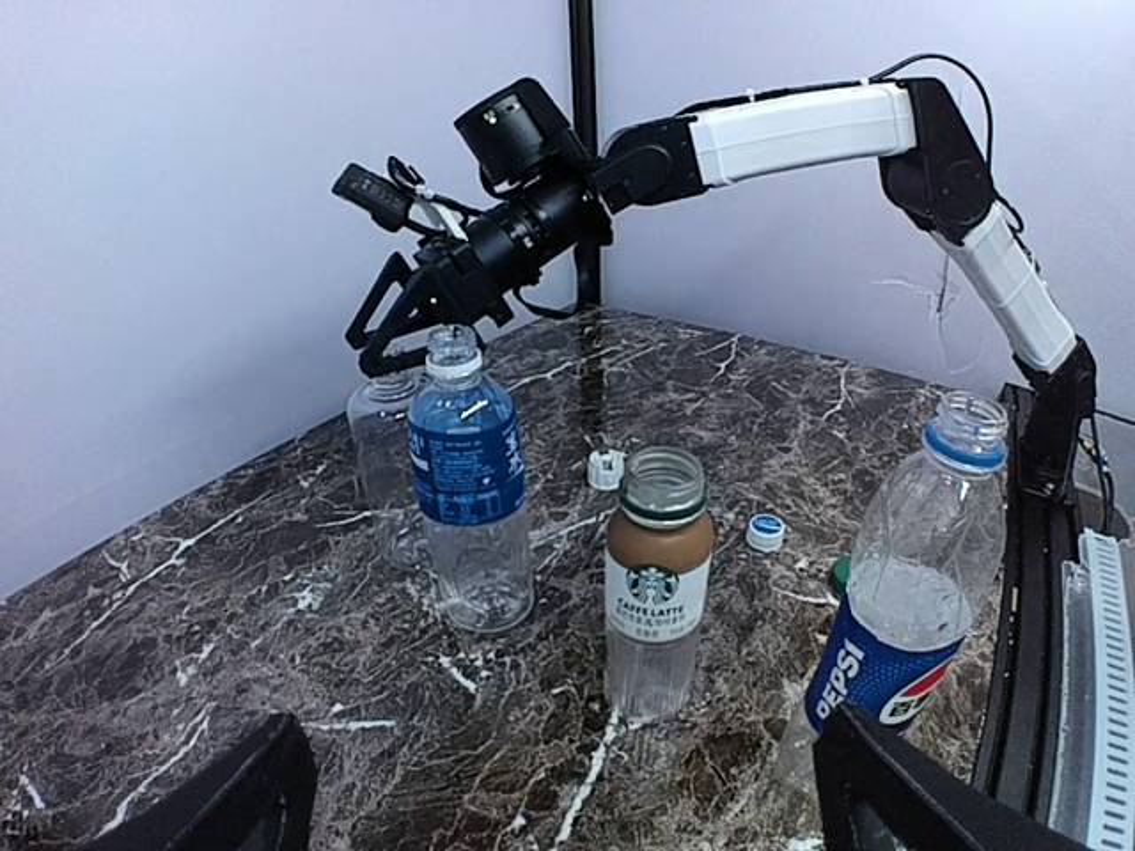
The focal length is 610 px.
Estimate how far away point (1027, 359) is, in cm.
46.2
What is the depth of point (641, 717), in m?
0.328
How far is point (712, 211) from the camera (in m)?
0.911
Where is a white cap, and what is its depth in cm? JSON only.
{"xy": [767, 527], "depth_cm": 46.2}
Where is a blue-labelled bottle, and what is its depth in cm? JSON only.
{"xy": [467, 456], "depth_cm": 33.1}
